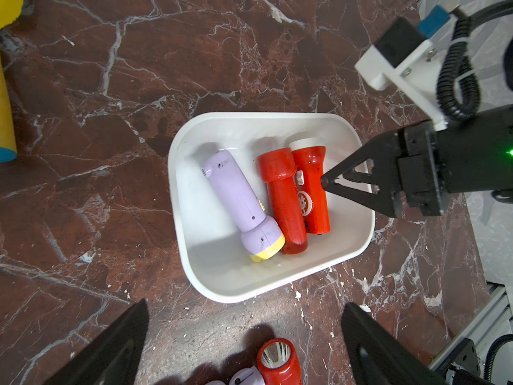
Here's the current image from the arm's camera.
The vertical component of the white tub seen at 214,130's offset from the gripper axis, in the wrist image, is 1.6 inches up.
Lining up the fingers on the red flashlight seen at 276,163 means moving them 1.5 inches right and 0.1 inches up.
Lining my fingers up with the white tub takes a sideways move of 1.2 inches left.
Counting only the direction the gripper points, the red flashlight seen at 276,163 is ahead of the jaw tips by 6.9 inches.
